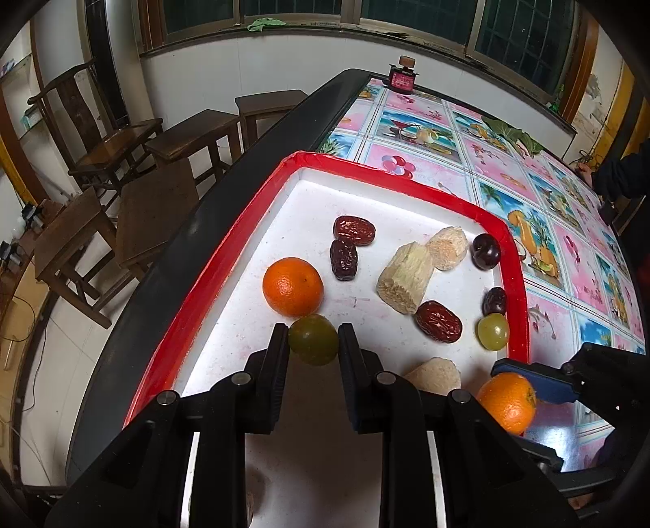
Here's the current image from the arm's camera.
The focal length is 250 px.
distance camera to pixel [302, 54] (inches):
37.0
pixel [251, 427]–pixel [302, 54] distance (inches):
56.5
measured distance pixel [358, 352] to pixel [428, 305] (inches):
2.6
closer: pixel [358, 352] or pixel [302, 187]:
pixel [358, 352]
distance pixel [471, 238] to pixel [302, 187] (inches):
6.3
pixel [471, 238] compared to pixel [428, 305], nearer:
pixel [428, 305]
d_depth(pixel [410, 296], pixel [251, 427]) (inches):
2.5
